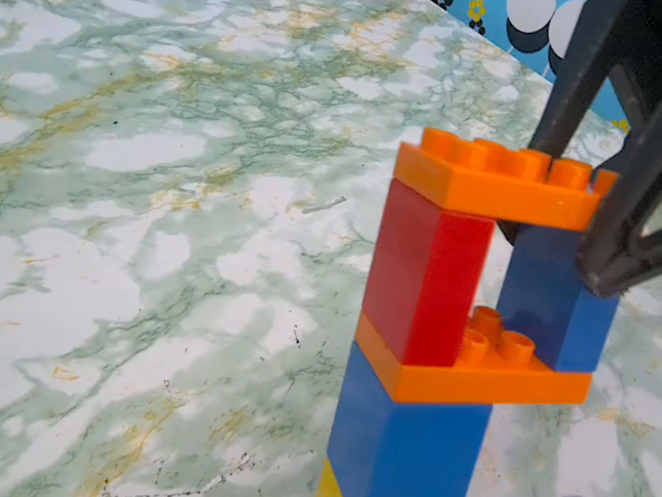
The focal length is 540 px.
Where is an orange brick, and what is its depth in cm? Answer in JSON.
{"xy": [482, 178], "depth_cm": 12.8}
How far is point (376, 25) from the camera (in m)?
0.708
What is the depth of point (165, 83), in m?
0.461
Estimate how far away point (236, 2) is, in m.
0.629
